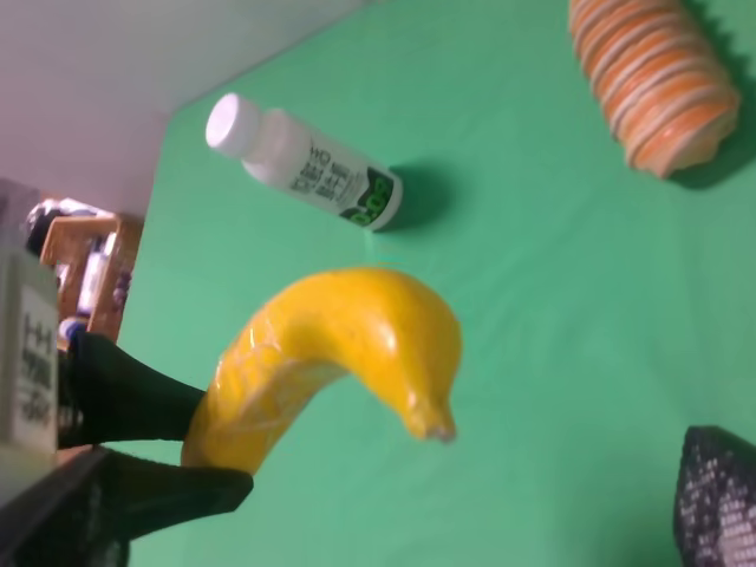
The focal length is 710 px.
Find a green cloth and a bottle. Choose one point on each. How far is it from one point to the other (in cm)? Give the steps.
Green cloth: pixel (597, 280), depth ~ 40.8 cm
Bottle: pixel (281, 150), depth ~ 47.2 cm
Offset in the image plane ~ 20.7 cm
Depth offset = 47.2 - 40.8 = 6.4 cm
Straight-line distance = sqrt(offset in the image plane**2 + depth offset**2) = sqrt(20.7**2 + 6.4**2) = 21.7 cm
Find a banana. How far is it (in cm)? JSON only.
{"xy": [255, 401], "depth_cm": 27.7}
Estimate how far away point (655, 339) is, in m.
0.37
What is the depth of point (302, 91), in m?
0.71
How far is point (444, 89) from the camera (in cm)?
55.6
